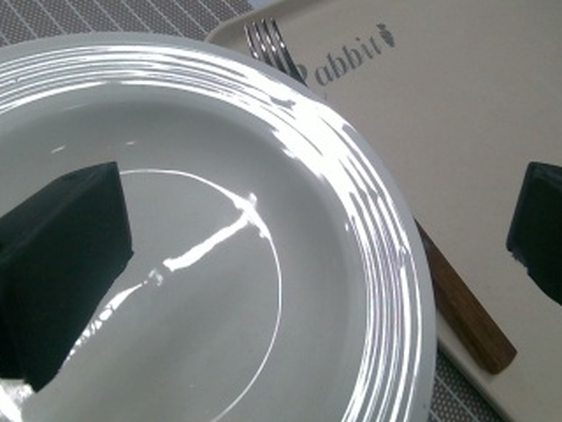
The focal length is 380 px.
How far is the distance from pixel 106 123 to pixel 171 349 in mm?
96

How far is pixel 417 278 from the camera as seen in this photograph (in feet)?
0.465

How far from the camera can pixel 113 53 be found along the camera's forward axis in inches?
6.38

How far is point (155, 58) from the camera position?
6.52 inches

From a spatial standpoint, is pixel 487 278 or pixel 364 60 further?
pixel 364 60

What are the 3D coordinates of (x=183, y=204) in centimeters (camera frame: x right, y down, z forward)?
(-4.2, -0.3, 16.5)

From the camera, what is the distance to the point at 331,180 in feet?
0.519

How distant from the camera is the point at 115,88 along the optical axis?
6.30 inches

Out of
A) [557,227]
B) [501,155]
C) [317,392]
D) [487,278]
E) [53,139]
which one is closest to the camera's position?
[557,227]

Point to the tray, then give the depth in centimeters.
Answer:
(492, 106), 23.1 centimeters

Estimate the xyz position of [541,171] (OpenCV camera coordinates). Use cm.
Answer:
(5.3, -0.8, 7.6)

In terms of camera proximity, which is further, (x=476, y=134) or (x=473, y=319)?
(x=476, y=134)

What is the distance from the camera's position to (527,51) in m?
0.260

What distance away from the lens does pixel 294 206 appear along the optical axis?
16.2cm

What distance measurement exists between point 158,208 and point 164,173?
0.054 feet

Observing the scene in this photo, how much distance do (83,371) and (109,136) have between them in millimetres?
93

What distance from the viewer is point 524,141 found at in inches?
8.79

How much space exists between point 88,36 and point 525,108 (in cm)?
24.8
